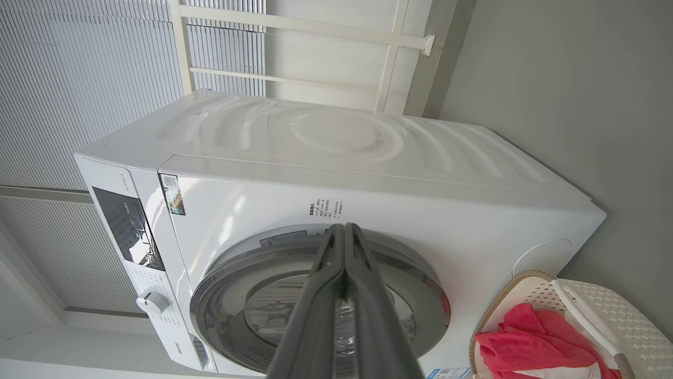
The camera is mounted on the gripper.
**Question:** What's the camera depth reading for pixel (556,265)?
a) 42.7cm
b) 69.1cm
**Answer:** a

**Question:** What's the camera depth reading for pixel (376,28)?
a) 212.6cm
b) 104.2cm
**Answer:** b

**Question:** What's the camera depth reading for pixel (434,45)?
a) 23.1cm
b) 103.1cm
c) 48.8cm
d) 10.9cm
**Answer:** b

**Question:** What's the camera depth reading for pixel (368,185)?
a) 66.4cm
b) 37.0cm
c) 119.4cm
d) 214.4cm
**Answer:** b

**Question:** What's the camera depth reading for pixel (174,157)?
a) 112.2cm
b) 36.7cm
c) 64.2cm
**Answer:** b

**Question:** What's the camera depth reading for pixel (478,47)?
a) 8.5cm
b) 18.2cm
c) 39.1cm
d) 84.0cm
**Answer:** d

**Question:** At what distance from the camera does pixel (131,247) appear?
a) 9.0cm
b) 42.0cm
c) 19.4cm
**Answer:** b

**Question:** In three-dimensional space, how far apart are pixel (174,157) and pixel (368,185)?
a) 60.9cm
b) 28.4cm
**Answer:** b

